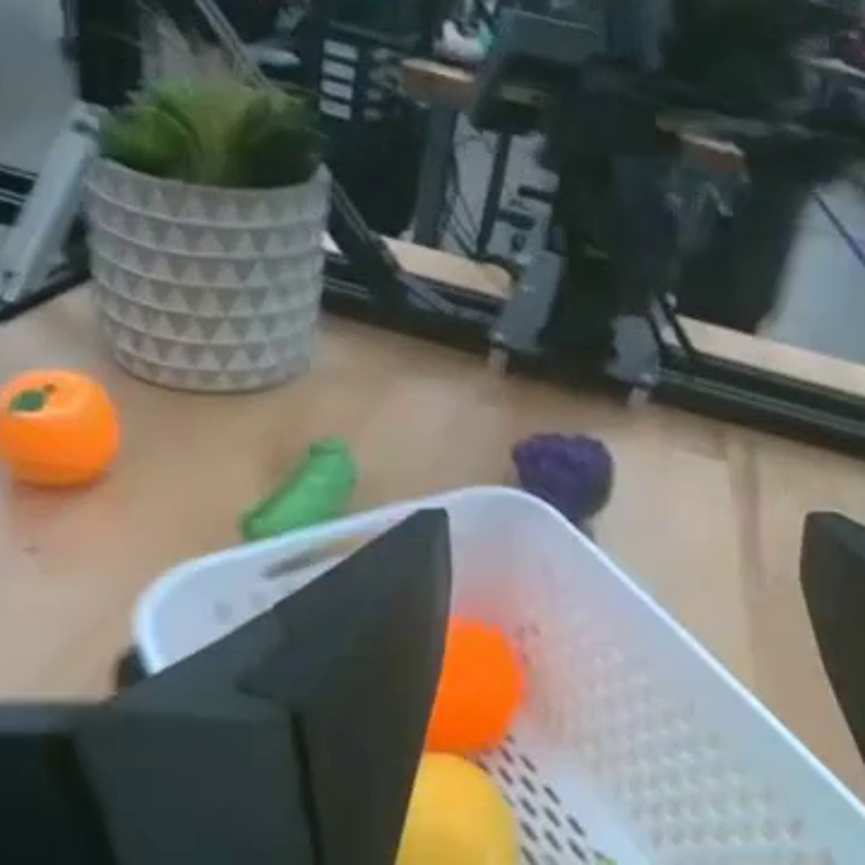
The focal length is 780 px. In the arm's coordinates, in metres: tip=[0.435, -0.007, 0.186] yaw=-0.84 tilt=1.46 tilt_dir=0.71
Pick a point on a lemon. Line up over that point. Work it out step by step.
Lemon: pixel (457, 830)
Spot straight below the gripper: below the image
Error right in the image ≈ 0.000 m
Error up in the image ≈ 0.054 m
Image right, in the arm's axes = (cos(yaw), sin(yaw)) = (cos(-0.84), sin(-0.84)) = (0.667, -0.745)
Image up, in the arm's axes = (-sin(yaw), cos(yaw)) = (0.745, 0.667)
Move = error right × image right + error up × image up = 0.000 × (0.667, -0.745) + 0.054 × (0.745, 0.667) = (0.040, 0.036) m
New position = tip + move = (0.435, -0.007) + (0.040, 0.036) = (0.475, 0.029) m
Length of the move = √(0.040² + 0.036²) = 0.054 m
Lined up to begin with (within 0.02 m)? 0.054 ≥ 0.02, so no
